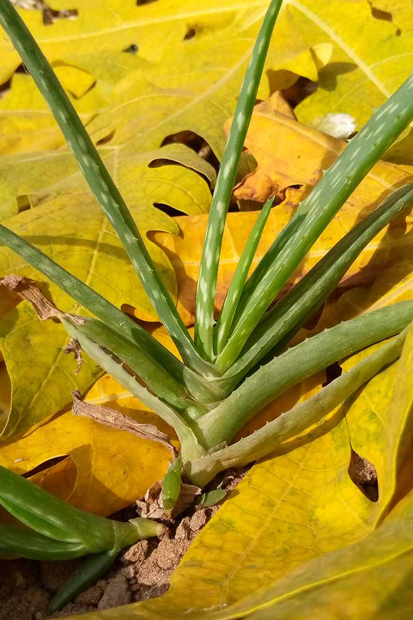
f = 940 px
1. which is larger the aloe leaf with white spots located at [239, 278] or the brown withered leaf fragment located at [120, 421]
the aloe leaf with white spots
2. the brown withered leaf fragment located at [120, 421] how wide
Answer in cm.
about 0.8 cm
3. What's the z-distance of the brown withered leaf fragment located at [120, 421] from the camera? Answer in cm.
about 49.2 cm
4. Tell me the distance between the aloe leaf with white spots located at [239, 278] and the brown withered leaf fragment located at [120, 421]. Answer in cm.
about 9.7 cm
